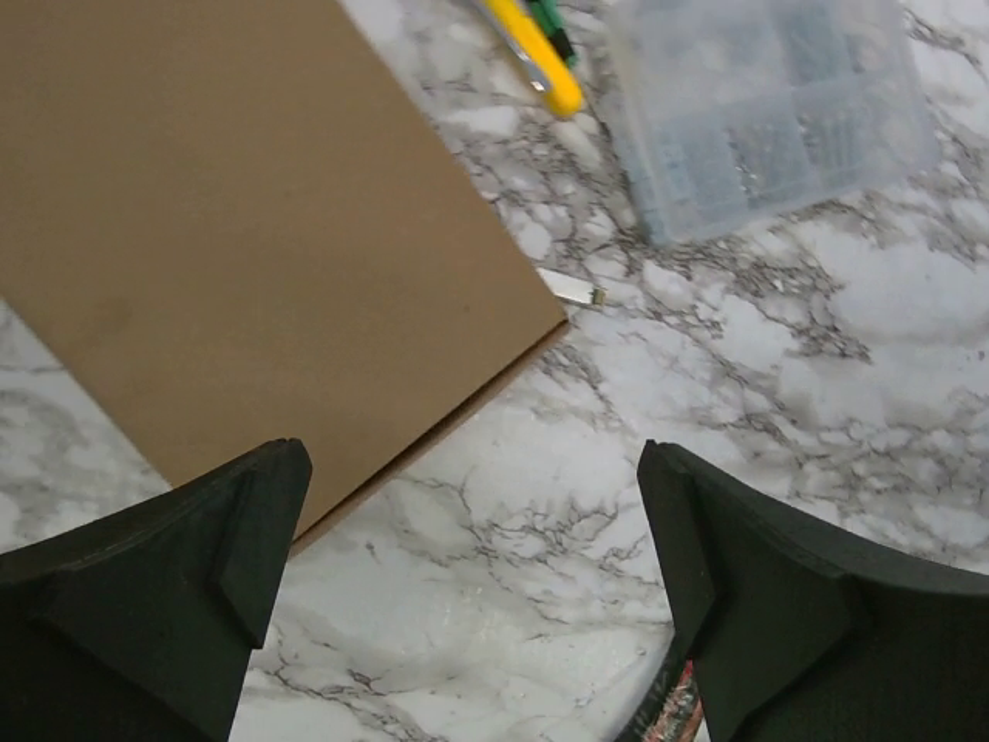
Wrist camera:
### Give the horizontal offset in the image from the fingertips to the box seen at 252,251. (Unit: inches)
3.8 inches left

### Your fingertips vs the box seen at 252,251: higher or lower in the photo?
lower

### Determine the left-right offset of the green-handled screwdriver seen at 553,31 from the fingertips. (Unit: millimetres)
39 millimetres right

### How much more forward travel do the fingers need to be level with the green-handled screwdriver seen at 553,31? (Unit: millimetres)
295 millimetres

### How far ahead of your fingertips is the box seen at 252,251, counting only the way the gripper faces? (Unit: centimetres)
12.1 centimetres

